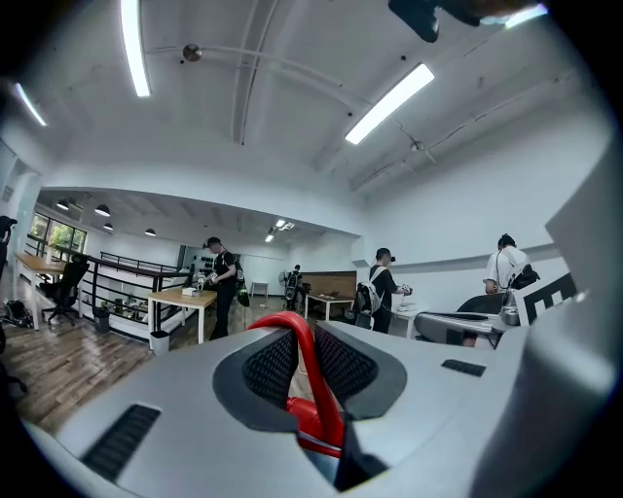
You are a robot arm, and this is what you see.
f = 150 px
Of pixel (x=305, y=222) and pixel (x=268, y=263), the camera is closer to pixel (x=305, y=222).
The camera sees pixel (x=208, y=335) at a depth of 6.8 feet.
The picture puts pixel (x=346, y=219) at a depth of 9.8 feet.
